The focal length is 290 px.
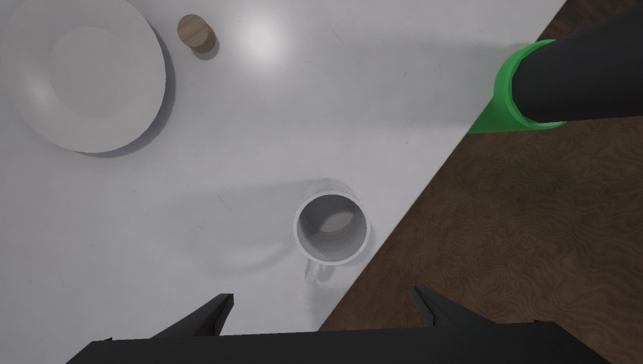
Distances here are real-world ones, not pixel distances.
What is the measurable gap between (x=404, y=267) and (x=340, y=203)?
46.1 cm

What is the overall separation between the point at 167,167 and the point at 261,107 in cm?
12.7

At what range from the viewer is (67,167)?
323 millimetres

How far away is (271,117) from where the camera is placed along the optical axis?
12.50 inches

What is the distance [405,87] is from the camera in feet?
1.031

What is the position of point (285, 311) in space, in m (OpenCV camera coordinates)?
(-0.044, 0.157, 0.349)

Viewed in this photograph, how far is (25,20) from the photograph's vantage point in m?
0.289

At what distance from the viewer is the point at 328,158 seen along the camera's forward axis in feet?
1.063

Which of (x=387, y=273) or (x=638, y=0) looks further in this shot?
(x=638, y=0)

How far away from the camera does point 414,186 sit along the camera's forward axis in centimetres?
32.9

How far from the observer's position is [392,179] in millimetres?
328

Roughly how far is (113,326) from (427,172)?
0.417 meters

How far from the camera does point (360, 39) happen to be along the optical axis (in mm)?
307

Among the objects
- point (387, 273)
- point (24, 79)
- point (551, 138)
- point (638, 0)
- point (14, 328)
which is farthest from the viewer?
point (638, 0)

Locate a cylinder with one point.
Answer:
(196, 33)

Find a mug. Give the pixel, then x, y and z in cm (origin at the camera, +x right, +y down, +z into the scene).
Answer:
(330,225), at (1.0, 5.0, 33.1)

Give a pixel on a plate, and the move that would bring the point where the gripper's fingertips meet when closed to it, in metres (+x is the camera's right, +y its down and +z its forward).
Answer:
(83, 71), offset (-0.253, -0.174, 0.159)

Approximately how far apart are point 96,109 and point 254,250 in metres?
0.230

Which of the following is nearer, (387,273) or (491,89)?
(491,89)

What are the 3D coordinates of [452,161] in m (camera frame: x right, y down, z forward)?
(0.375, -0.058, 0.828)
